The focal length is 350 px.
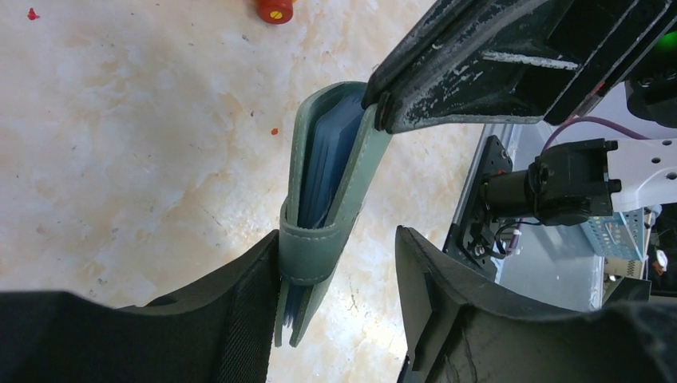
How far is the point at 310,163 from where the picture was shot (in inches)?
4.41

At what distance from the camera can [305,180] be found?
114 millimetres

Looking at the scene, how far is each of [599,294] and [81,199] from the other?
0.957 meters

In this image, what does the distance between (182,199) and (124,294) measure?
0.063m

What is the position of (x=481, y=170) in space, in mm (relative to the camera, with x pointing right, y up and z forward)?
(189, 29, 476)

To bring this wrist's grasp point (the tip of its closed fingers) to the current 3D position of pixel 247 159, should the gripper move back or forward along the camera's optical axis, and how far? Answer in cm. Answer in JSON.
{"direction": "forward", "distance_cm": 10.5}

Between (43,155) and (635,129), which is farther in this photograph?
(635,129)

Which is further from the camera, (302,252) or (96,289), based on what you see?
(96,289)

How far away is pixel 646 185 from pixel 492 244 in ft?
0.592

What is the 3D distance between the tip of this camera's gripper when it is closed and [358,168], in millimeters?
49

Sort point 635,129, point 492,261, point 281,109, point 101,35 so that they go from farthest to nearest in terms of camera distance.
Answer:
point 492,261 > point 635,129 > point 281,109 > point 101,35

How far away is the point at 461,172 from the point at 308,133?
38.5 centimetres

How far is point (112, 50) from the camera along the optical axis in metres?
0.204

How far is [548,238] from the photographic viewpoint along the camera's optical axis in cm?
62.0

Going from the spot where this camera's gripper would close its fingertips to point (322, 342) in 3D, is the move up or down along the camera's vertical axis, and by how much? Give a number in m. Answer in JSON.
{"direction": "down", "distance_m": 0.103}

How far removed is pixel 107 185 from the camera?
7.65 inches

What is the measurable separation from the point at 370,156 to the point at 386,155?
255 mm

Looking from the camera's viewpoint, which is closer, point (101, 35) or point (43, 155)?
point (43, 155)

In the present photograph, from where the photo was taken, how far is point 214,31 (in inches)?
9.79

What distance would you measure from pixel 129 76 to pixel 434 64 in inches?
7.71

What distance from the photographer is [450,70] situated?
98mm

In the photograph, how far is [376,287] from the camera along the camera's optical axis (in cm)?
32.7

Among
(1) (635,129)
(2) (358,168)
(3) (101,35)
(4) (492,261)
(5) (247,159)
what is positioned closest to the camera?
(2) (358,168)

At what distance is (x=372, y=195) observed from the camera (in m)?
0.338

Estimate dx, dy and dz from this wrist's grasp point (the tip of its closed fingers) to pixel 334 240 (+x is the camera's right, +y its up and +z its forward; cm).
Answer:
(-0.3, 0.3, -3.5)

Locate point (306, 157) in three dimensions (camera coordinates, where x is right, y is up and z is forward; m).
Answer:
(-0.012, 0.011, 0.112)

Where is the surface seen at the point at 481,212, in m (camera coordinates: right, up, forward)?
(0.181, -0.028, 0.456)
